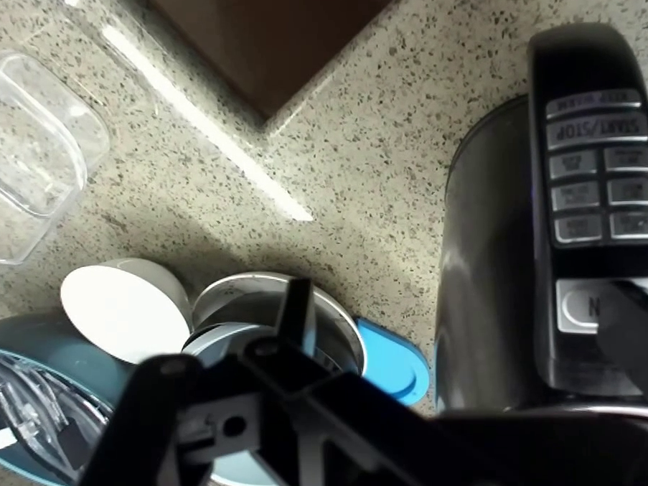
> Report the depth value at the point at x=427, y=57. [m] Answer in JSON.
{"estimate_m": 0.349}
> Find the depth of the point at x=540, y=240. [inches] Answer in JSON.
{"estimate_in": 6.6}
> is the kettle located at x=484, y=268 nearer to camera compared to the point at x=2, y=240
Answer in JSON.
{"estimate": true}
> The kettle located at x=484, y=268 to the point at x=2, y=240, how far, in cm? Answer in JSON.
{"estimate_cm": 52.7}
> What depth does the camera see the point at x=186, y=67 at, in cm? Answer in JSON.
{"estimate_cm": 40.8}
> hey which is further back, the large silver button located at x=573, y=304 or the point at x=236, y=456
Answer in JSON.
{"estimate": "point at x=236, y=456"}
